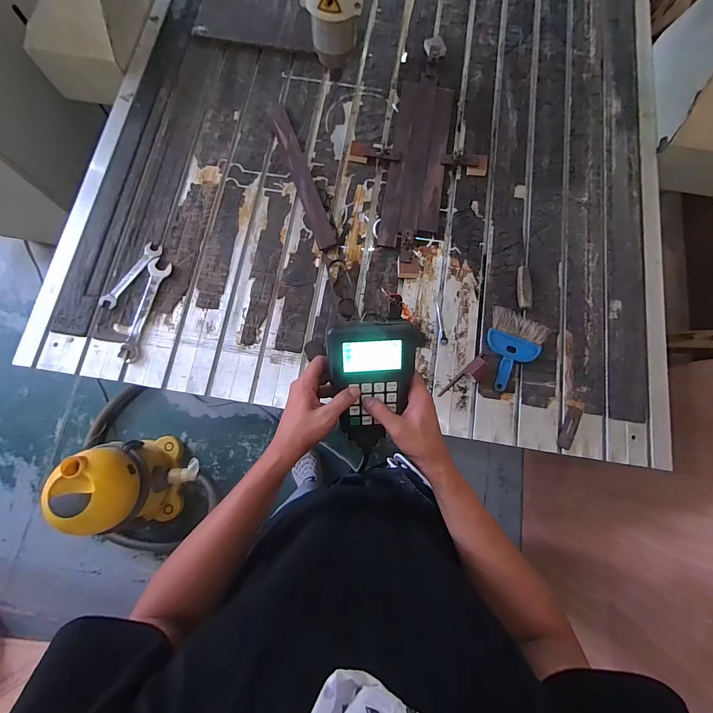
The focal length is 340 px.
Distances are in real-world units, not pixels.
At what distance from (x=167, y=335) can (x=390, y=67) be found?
3.222 feet

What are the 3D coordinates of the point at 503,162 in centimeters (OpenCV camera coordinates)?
(39.8, -52.4, 92.7)

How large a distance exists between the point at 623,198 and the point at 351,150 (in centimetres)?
73.7

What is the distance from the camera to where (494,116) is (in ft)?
3.163

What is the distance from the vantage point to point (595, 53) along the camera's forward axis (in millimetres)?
1019

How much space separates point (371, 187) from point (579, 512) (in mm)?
1269

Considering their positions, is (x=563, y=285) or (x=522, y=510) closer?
(x=563, y=285)

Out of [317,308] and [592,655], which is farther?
[592,655]

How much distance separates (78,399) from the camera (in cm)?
149.7

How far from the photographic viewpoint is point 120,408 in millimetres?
1492

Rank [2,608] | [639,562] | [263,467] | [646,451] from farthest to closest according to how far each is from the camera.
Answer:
[2,608]
[639,562]
[646,451]
[263,467]

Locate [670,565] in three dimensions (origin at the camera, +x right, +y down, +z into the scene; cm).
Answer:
(85.0, 56.5, 92.7)

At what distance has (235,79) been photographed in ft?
3.221

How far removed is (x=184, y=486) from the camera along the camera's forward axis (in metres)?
1.423

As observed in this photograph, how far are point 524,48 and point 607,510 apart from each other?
4.746ft

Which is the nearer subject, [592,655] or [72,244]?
[72,244]

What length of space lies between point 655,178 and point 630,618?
1.251 m

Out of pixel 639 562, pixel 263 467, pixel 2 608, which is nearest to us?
pixel 263 467

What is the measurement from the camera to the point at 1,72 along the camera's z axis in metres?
1.028

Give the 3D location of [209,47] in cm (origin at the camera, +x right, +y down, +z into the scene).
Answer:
(-42.6, -89.6, 99.3)

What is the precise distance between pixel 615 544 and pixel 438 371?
871mm

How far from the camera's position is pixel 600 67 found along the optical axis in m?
1.009

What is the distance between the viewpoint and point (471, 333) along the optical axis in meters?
0.823
